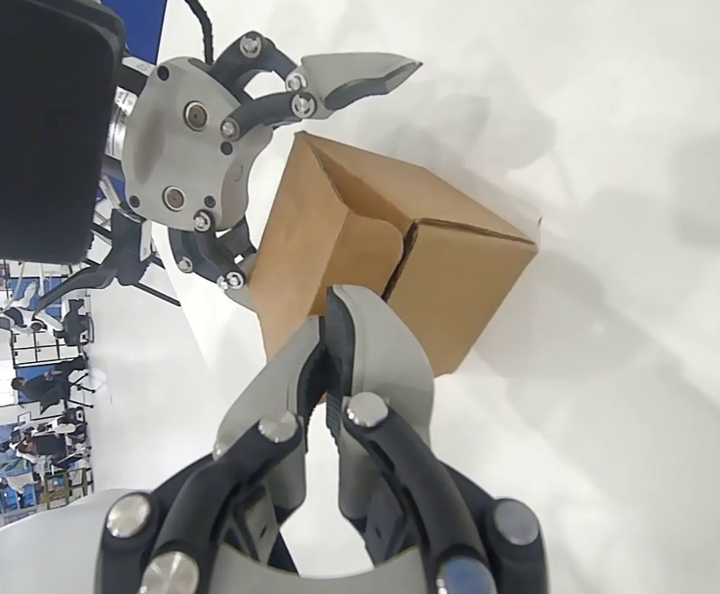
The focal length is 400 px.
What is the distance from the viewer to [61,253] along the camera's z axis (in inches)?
4.02

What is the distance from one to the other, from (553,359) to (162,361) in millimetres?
2957

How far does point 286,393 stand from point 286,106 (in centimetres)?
12.4

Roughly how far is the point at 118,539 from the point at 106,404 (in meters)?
5.061

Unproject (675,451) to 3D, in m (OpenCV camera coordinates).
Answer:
(0.111, 0.054, 0.149)

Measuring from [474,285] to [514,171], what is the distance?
5.6 centimetres

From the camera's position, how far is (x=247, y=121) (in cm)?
16.8

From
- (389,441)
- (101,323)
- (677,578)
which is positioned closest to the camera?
(389,441)

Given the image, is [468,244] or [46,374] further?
[46,374]

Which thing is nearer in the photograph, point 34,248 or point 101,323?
point 34,248

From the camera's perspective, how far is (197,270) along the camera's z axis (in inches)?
8.26

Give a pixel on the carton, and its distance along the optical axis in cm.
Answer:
[459,266], 16.3 cm

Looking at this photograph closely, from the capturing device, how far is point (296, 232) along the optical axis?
16.2 centimetres

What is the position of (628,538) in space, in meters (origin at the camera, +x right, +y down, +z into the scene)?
(0.104, 0.092, 0.159)

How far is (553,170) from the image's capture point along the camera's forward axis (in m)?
0.177

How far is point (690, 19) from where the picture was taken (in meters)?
0.142

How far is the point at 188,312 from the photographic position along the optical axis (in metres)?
0.478

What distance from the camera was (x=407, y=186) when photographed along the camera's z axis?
175mm
